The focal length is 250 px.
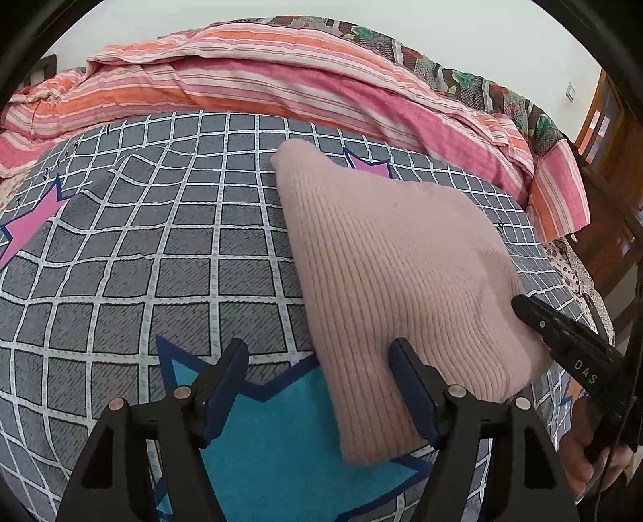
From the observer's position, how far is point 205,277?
0.149 metres

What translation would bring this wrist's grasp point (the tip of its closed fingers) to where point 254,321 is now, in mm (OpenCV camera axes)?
(-36, -10, 7)

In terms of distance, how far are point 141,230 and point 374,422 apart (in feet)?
0.693

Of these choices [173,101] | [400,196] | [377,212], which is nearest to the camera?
[377,212]

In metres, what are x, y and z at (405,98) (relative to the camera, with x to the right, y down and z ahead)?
(0.157, -0.324, 0.337)

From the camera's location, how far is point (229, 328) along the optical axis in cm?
13.1

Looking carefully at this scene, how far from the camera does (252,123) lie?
0.292 metres

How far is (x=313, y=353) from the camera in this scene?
0.441 feet

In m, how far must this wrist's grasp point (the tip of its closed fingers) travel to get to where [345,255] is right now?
0.053

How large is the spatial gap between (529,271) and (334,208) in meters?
0.350

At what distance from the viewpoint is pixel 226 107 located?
0.316 m

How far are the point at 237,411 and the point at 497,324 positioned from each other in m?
0.167

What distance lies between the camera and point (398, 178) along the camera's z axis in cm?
34.1

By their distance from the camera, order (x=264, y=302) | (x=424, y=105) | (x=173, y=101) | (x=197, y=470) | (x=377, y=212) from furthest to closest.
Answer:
(x=424, y=105) → (x=173, y=101) → (x=377, y=212) → (x=264, y=302) → (x=197, y=470)

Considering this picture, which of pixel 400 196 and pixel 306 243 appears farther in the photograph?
pixel 400 196

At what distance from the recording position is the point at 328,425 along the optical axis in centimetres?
11.1

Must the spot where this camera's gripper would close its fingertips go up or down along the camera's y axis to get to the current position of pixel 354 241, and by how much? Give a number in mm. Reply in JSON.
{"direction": "up", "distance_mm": 58}

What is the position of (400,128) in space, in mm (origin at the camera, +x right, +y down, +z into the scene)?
(148, -271, 368)

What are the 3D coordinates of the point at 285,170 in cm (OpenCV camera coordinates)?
(-2.9, -9.7, 20.6)

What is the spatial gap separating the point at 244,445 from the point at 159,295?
0.100 meters

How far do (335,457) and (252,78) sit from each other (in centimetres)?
47.0

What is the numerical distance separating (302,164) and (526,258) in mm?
409

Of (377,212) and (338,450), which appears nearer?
(338,450)

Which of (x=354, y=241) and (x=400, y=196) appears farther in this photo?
(x=400, y=196)

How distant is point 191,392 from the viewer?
0.229ft

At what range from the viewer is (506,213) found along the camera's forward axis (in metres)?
0.382

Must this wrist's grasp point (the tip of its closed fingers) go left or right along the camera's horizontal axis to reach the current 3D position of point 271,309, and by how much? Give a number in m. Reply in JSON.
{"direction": "left", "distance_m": 0.028}
